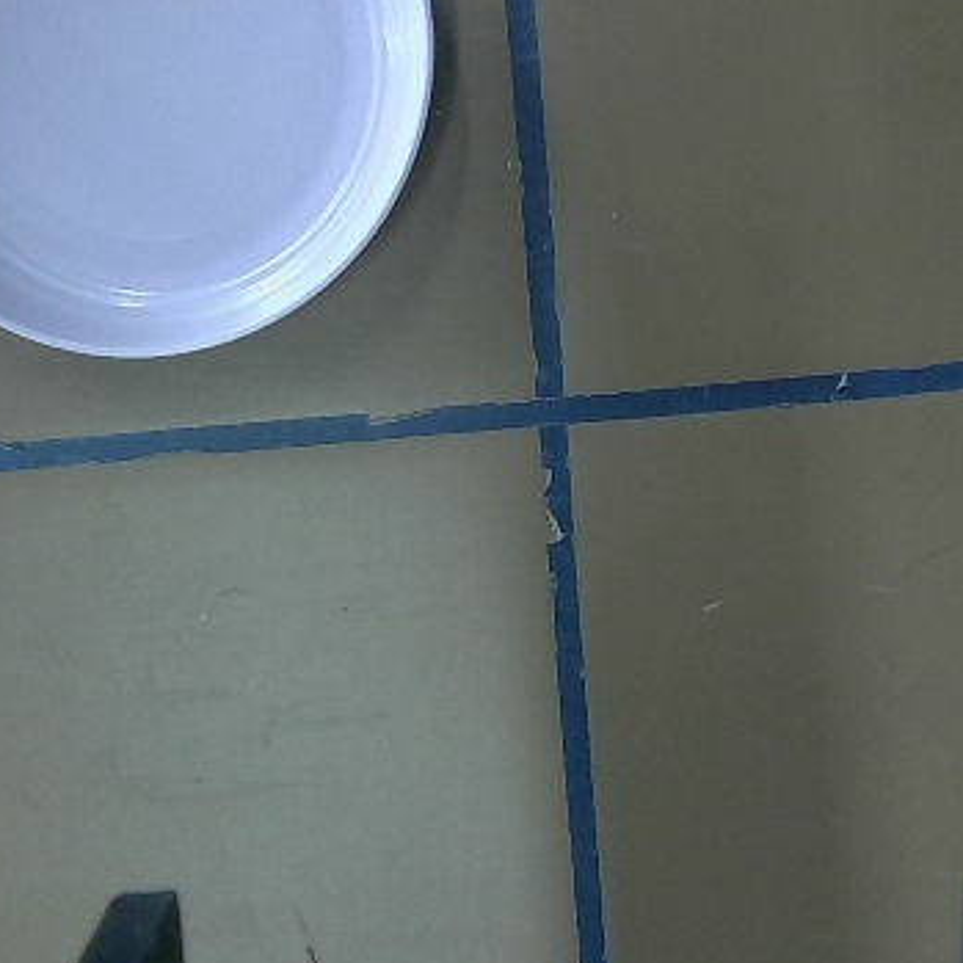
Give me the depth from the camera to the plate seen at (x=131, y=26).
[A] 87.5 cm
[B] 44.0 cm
[B] 44.0 cm
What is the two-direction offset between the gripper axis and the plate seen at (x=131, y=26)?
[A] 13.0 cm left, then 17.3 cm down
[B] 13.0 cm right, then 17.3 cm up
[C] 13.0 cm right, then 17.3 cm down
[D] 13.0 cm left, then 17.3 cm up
[D] 13.0 cm left, then 17.3 cm up
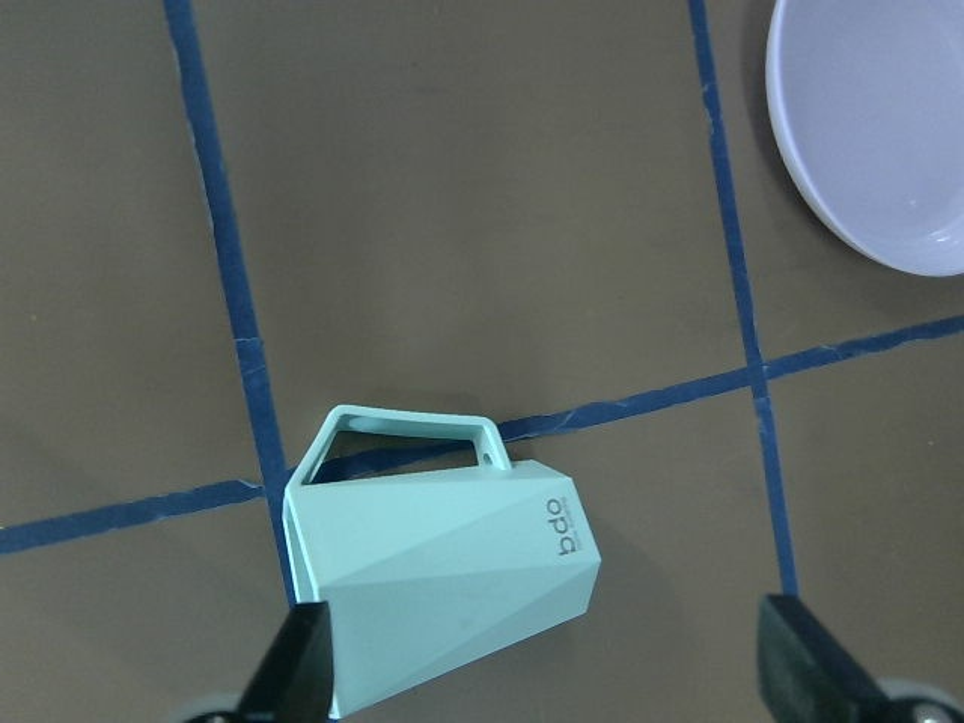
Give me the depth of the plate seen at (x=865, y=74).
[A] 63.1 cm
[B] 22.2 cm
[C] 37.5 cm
[C] 37.5 cm
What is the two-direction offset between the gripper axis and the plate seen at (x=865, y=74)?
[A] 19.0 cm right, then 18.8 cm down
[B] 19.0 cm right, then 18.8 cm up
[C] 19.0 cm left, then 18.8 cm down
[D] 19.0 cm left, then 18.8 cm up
[B] 19.0 cm right, then 18.8 cm up
